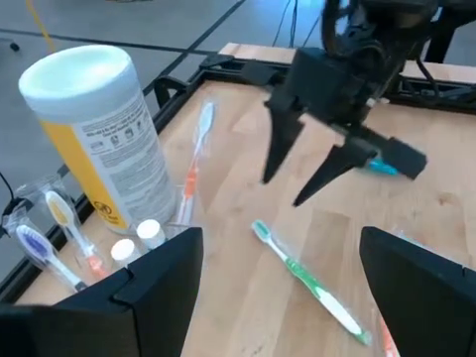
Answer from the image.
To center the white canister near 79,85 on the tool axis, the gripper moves 16.3 cm left and 3.9 cm up.
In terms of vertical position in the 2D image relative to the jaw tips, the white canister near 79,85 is further up.
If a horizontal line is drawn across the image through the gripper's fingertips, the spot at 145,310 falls below it.
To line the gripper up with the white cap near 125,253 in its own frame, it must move 10.9 cm down.
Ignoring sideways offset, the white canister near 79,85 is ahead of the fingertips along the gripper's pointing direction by 19.9 cm.
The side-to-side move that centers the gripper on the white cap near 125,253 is 12.7 cm left.
